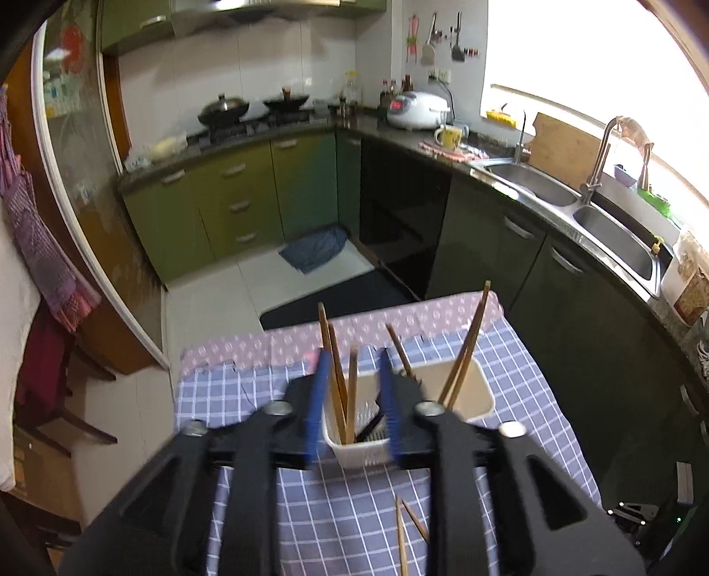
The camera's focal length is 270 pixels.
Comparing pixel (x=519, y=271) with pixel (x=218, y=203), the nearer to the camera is pixel (x=519, y=271).
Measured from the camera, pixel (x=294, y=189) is 1552 mm away.
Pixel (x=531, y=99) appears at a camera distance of 845 mm.
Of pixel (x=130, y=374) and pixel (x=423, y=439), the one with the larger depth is pixel (x=130, y=374).
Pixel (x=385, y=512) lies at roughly 248 mm from the camera.
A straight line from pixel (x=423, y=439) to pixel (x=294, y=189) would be 1661 mm long.
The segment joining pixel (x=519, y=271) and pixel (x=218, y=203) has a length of 1476 mm.
